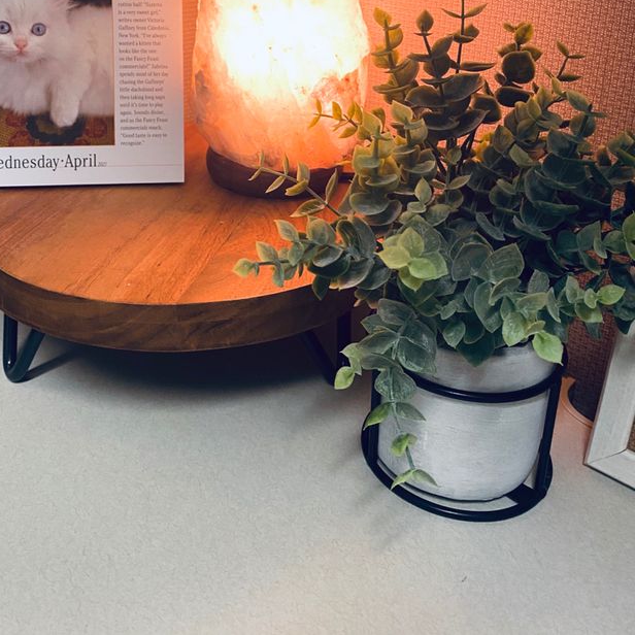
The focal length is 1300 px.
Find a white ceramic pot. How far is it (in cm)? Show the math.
Location: (474, 429)
Edges: (421, 485), (546, 361)
Size in the image = sqrt((546 - 421)^2 + (485 - 361)^2) = 176 px
True size ≈ 8.5 cm
Distance = focal length * true size / size in the image = 1300 * 8.5 / 176 = 62.8 cm
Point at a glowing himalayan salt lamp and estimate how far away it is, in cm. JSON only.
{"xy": [276, 17], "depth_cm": 70.3}
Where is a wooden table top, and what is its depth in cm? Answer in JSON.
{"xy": [138, 263], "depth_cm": 67.5}
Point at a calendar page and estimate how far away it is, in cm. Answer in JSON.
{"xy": [62, 68], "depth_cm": 75.4}
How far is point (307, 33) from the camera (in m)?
0.70
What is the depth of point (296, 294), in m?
0.66
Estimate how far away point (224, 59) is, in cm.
72.0
